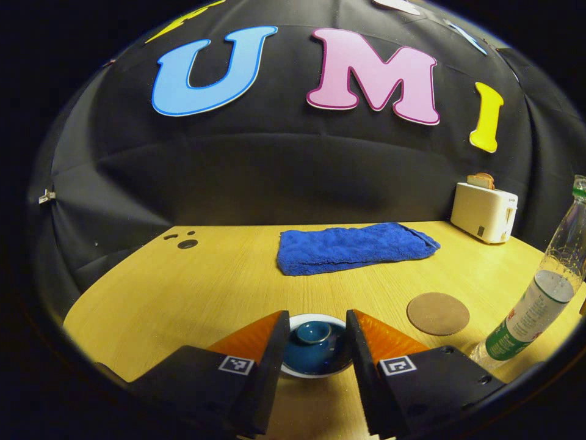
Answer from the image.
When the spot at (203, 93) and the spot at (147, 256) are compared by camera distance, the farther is the spot at (147, 256).
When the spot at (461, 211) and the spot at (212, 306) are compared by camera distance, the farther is the spot at (461, 211).
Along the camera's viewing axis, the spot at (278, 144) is 14.0 cm out.
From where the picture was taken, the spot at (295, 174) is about 15.5 cm away.
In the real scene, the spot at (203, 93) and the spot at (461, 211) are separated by 27.6 cm, point to point.
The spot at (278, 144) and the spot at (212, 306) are 13.1 cm apart.
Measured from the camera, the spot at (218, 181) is 15.8 cm away.
